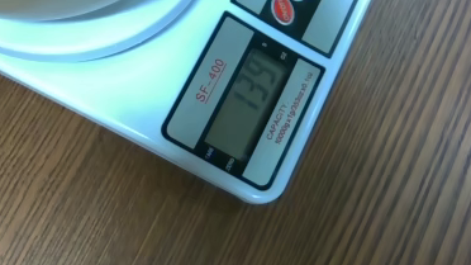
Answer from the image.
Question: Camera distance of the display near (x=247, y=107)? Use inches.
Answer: That's 7.4 inches.

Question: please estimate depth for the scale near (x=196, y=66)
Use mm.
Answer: 187 millimetres or so.

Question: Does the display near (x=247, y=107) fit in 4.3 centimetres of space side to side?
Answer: yep

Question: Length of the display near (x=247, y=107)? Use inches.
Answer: Somewhere around 2.0 inches.

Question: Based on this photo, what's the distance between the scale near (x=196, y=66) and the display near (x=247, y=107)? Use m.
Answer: The distance is about 0.029 metres.

